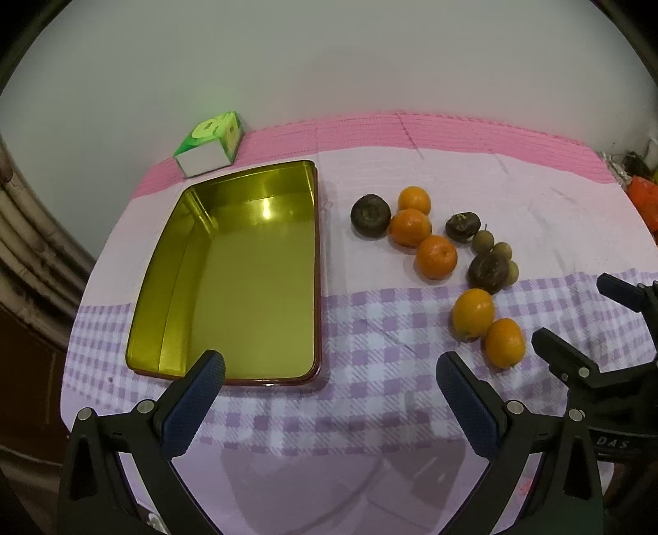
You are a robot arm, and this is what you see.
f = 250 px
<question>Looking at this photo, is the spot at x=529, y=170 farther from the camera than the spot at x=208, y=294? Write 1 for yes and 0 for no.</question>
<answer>1</answer>
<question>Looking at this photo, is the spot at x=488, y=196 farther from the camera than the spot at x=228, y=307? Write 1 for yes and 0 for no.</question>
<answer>1</answer>
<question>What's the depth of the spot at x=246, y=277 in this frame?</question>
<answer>The depth is 24.5 centimetres.</answer>
